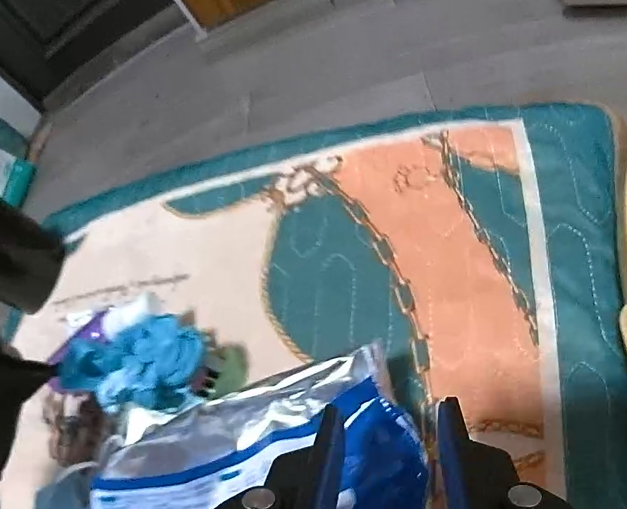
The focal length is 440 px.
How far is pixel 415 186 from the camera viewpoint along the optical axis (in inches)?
8.63

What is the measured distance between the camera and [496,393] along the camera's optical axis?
0.157 metres

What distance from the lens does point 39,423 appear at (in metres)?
0.285

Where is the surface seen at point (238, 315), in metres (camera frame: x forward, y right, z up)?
(0.238, -0.043, -0.033)

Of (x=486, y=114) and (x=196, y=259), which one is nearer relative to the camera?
(x=486, y=114)

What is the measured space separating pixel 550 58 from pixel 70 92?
156.2 cm

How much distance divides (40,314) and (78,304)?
0.069 m

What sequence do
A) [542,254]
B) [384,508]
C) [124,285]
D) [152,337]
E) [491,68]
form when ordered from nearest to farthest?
[384,508], [542,254], [152,337], [124,285], [491,68]

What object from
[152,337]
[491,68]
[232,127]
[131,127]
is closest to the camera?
[152,337]

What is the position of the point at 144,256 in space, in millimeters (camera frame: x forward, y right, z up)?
(299, -123, 1)

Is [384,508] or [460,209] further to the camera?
[460,209]

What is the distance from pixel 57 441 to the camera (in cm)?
26.7

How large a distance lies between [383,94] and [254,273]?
465 millimetres

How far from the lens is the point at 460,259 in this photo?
19.1 centimetres

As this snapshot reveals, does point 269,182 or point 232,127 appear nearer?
point 269,182

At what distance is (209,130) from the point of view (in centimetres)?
76.5

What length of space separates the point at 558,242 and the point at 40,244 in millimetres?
396

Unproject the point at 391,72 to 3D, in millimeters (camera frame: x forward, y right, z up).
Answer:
(634, 110, 288)

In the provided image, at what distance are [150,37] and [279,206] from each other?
1312 mm

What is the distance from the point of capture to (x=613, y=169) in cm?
18.5

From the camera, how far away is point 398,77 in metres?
0.623

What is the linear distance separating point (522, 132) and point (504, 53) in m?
0.468

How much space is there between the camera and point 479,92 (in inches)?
21.44
